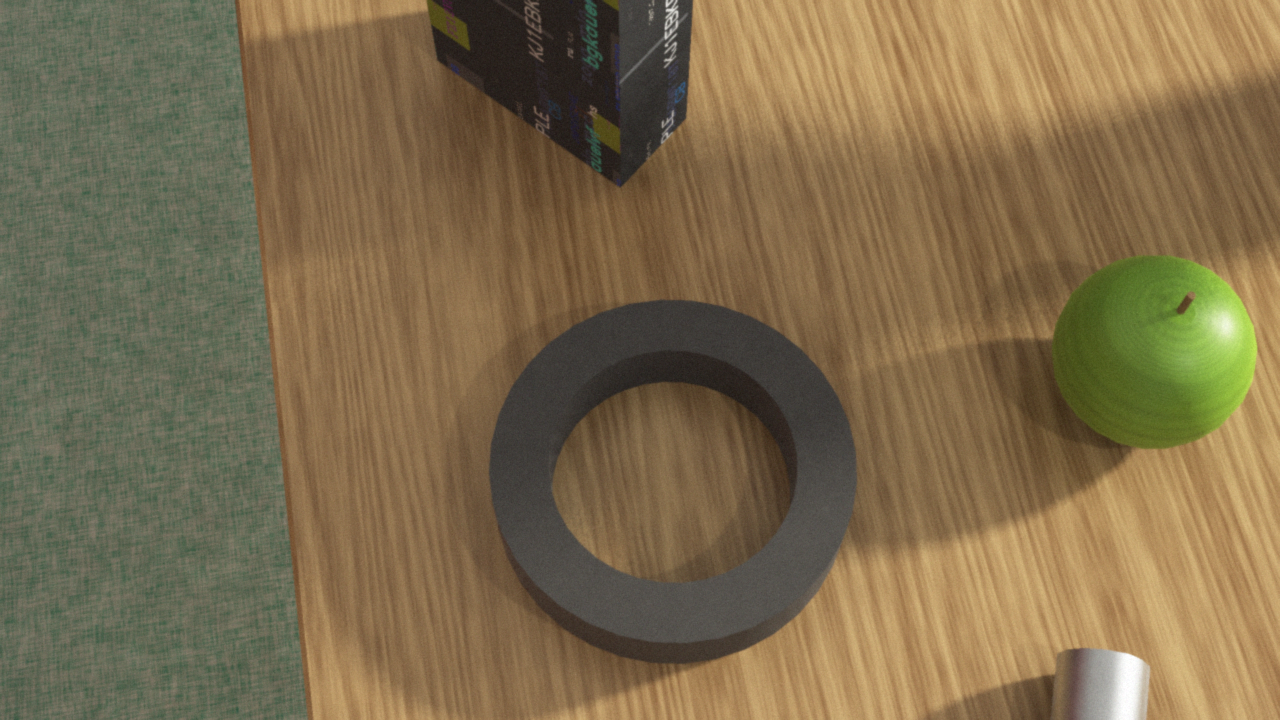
**How much distance separates the camera from the surface at [1112, 443]? Reply in plain English.**
It's 51.2 cm away.

**The surface at [527, 445] — depth? Reply in plain English.**
48.5 cm.

**Check whether the surface at [966, 450] lies at a greater depth than the surface at [30, 280]. (Y/N)**
N.

**What's the camera's distance to the surface at [1001, 409]? Reply in plain English.**
Close to 51.7 cm.

**Does the camera see the surface at [245, 503] from a shorter distance than the surface at [809, 436]? (Y/N)**
N.

**Any idea how far the surface at [809, 436] is from the surface at [30, 280]? Reply in plain English.**
I'd say 101.5 cm.

**Distance from the surface at [245, 503] to the surface at [1001, 409]? Reply in plain English.**
About 84.8 cm.

